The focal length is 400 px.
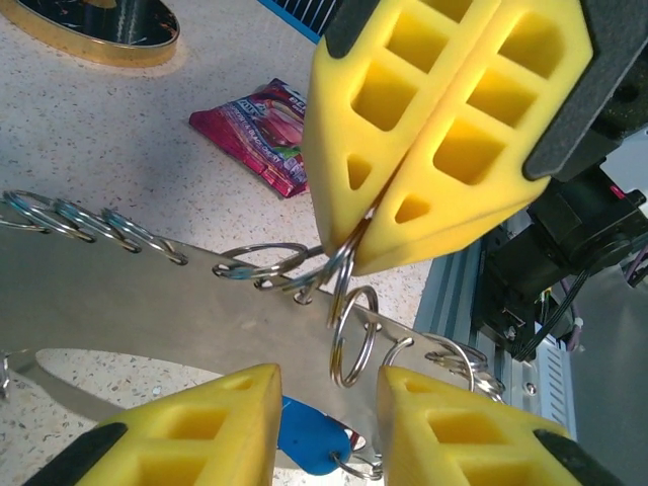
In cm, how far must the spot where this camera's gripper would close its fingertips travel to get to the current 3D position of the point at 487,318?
32.1

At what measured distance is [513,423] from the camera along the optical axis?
0.214ft

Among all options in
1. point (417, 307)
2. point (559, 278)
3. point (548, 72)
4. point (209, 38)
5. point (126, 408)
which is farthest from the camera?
point (209, 38)

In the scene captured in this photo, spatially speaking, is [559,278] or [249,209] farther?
[559,278]

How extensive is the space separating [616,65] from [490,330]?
334 mm

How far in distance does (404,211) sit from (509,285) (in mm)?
384

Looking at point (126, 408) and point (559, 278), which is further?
point (559, 278)

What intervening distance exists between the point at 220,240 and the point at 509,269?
0.297 metres

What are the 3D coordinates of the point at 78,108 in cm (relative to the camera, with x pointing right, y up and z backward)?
(-18.8, 10.3, -29.9)

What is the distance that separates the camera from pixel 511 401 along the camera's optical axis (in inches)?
12.91

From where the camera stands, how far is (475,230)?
3.07 inches

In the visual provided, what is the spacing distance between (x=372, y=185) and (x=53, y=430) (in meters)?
0.190

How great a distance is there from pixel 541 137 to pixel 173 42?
0.413 metres

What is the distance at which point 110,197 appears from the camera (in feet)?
0.867

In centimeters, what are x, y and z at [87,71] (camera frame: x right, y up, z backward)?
(-20.0, 14.5, -33.0)

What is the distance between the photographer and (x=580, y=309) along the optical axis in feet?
1.654

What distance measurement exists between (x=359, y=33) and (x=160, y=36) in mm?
384

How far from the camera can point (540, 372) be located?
0.372m

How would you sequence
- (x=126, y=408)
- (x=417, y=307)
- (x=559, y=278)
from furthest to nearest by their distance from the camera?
(x=559, y=278) > (x=417, y=307) > (x=126, y=408)

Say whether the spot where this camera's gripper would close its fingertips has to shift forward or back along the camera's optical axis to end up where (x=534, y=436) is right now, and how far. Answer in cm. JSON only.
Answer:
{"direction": "back", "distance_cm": 3.2}

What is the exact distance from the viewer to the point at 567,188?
0.352 meters

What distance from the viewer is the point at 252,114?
1.167 feet

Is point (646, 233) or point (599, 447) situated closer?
point (646, 233)

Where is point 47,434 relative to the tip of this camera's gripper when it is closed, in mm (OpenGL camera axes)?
(-124, -51, -79)

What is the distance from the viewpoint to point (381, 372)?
0.286ft

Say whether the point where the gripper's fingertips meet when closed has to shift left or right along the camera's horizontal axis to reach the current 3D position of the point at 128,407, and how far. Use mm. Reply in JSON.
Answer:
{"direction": "left", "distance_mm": 98}

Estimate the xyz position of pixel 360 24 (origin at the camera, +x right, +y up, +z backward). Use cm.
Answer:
(0.7, 4.1, -7.4)
